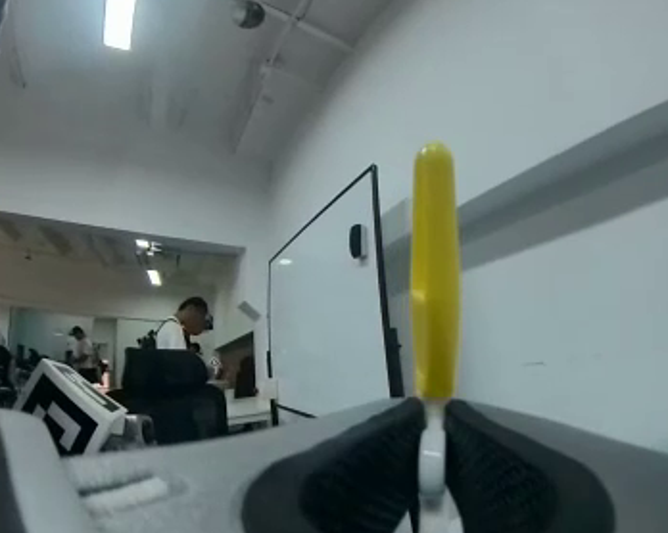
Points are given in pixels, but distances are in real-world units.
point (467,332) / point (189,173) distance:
3.19 m
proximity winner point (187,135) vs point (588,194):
point (588,194)
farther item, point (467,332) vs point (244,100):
point (244,100)
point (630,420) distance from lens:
0.44 m
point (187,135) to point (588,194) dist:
3.72 m
